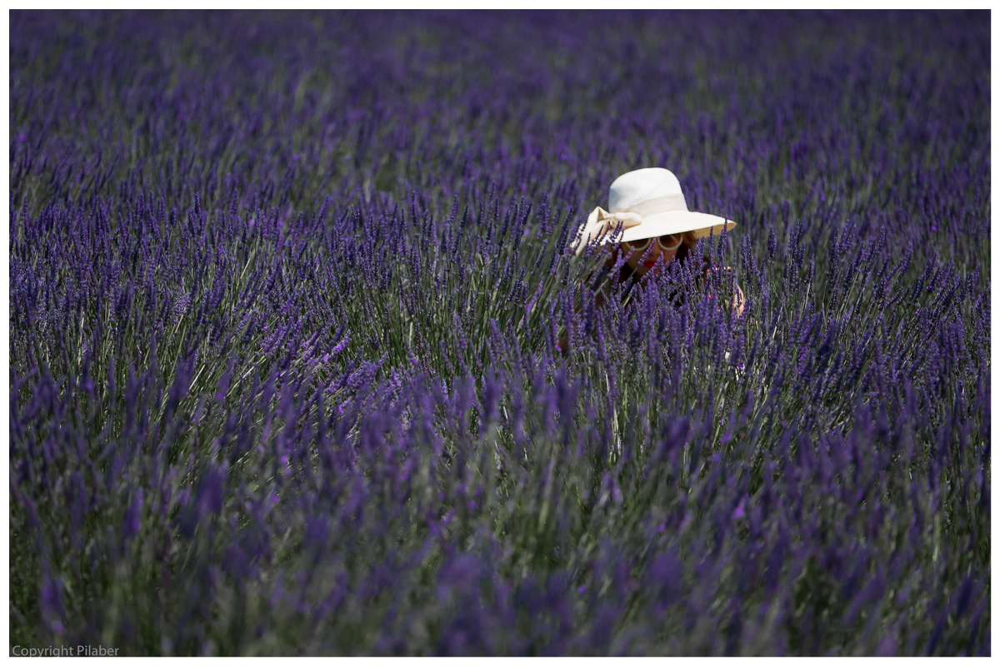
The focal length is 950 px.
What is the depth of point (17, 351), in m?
1.822
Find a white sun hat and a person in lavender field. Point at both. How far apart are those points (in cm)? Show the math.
White sun hat: at (646, 211), depth ≈ 233.4 cm
Person in lavender field: at (645, 234), depth ≈ 224.3 cm
Difference in the image plane ≈ 6.6 cm
Depth difference = 233.4 - 224.3 = 9.1 cm
Distance = √(difference in the image plane² + depth difference²) = √(6.6² + 9.1²) = 11.2 cm
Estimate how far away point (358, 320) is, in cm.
210.4
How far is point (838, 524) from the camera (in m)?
1.436
